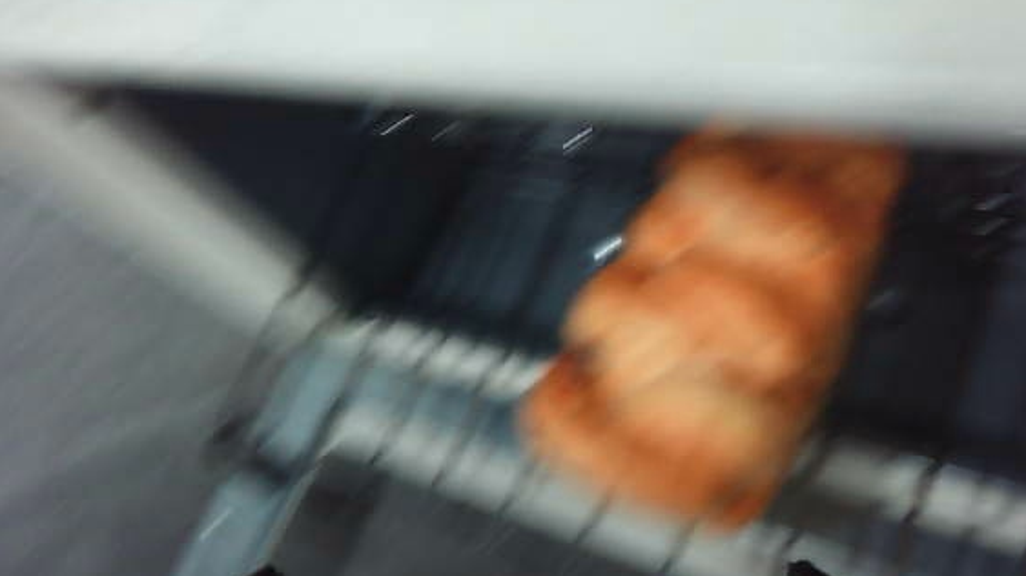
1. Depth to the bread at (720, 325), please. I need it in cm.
around 16.2 cm
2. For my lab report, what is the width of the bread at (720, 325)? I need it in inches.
around 2.1 in
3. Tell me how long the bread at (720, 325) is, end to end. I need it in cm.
around 8.5 cm
